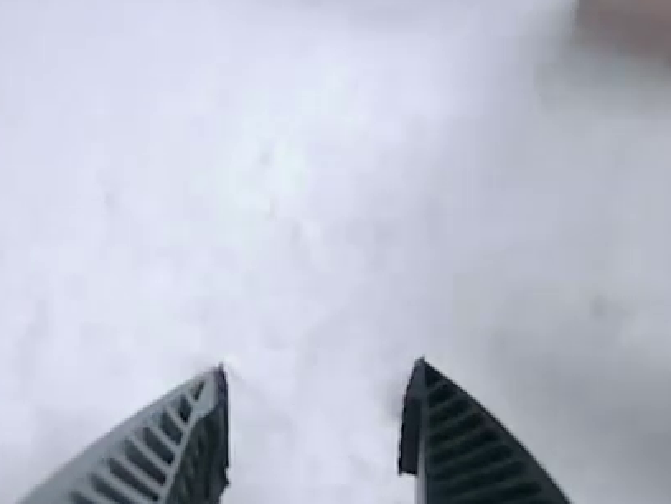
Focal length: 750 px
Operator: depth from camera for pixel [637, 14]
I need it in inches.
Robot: Looks like 9.4 inches.
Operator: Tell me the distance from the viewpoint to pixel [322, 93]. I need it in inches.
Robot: Around 9.1 inches.
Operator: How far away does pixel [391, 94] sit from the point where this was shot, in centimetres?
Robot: I'd say 22.9 centimetres.
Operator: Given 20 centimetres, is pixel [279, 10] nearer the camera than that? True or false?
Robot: False.
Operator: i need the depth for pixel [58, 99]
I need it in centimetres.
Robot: It's about 23.6 centimetres away.
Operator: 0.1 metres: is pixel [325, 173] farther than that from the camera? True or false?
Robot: True.
